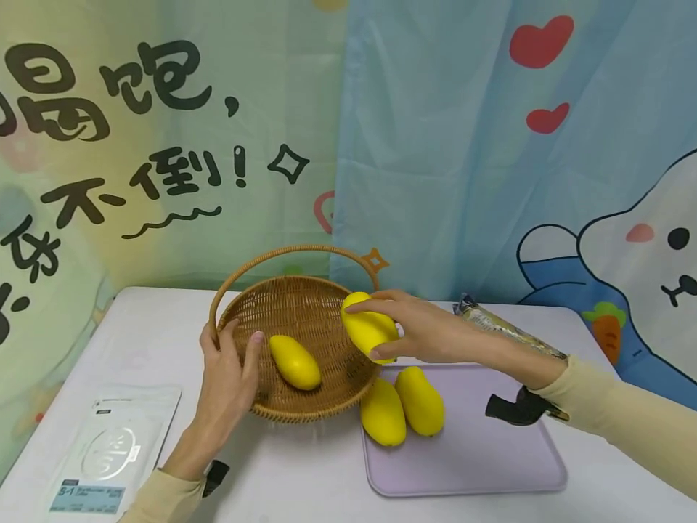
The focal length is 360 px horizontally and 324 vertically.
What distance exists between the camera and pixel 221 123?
54.8 centimetres

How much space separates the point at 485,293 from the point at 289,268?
45.3cm

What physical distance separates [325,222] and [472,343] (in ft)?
1.38

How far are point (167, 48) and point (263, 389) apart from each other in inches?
22.46

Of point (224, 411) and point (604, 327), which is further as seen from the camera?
point (604, 327)

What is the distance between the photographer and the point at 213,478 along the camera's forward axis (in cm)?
43.0

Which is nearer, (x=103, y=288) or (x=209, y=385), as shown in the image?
(x=209, y=385)

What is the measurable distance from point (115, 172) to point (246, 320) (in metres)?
0.34

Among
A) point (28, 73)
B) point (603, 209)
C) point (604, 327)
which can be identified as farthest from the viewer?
point (604, 327)

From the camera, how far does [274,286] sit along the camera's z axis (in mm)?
651

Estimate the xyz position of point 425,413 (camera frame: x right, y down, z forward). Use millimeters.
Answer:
(118, 262, 564)

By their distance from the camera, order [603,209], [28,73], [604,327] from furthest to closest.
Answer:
[604,327], [603,209], [28,73]

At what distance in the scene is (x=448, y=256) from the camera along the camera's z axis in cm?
72.4

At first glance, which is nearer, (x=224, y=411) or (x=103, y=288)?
(x=224, y=411)

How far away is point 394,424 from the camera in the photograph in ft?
1.74

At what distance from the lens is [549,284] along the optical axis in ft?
2.61

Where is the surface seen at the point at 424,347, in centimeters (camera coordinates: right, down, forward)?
(7.7, 9.9, 37.7)

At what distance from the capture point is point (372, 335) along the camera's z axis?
46.5 centimetres

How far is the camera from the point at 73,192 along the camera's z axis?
521mm

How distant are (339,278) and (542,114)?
485 millimetres

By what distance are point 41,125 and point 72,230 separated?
0.600 ft

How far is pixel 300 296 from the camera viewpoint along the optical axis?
0.69 meters

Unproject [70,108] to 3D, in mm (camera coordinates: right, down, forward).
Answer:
(-362, -223, 443)
